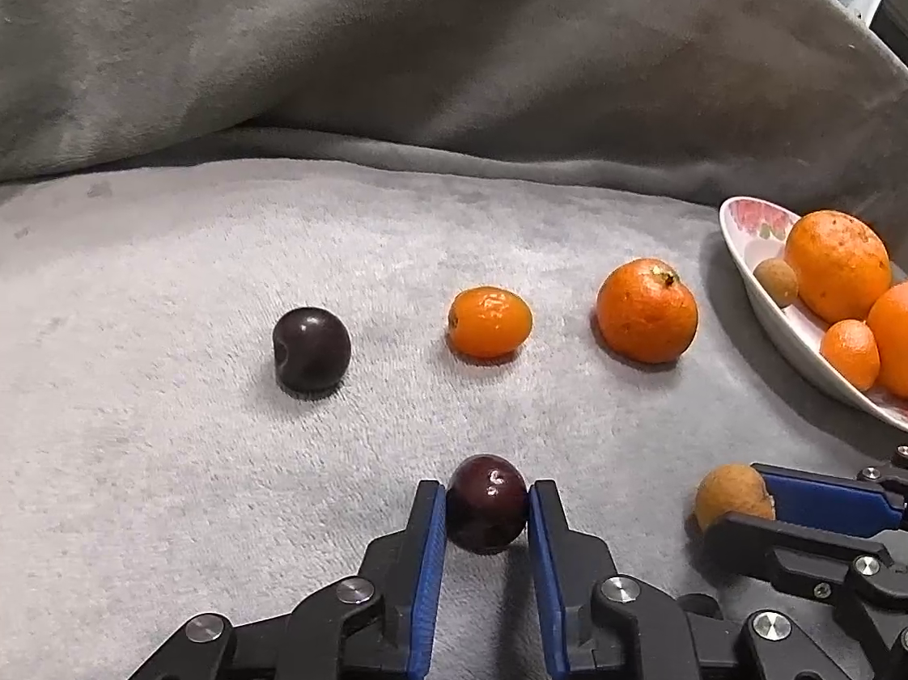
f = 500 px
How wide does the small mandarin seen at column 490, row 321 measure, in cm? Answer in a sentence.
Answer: The physical width of the small mandarin seen at column 490, row 321 comes out to 2.8 cm.
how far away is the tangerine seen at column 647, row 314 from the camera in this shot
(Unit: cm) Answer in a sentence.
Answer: In camera coordinates, the tangerine seen at column 647, row 314 has a depth of 17.2 cm.
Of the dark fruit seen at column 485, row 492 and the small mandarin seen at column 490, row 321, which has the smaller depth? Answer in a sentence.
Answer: Of the two, the dark fruit seen at column 485, row 492 and the small mandarin seen at column 490, row 321, the one nearest the camera is the dark fruit.
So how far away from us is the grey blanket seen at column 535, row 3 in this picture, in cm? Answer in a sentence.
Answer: The range from the camera to the grey blanket seen at column 535, row 3 is 20.4 cm.
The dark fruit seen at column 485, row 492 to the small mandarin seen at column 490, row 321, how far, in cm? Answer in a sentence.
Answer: Measured point to point, the dark fruit seen at column 485, row 492 and the small mandarin seen at column 490, row 321 are 6.1 cm apart.
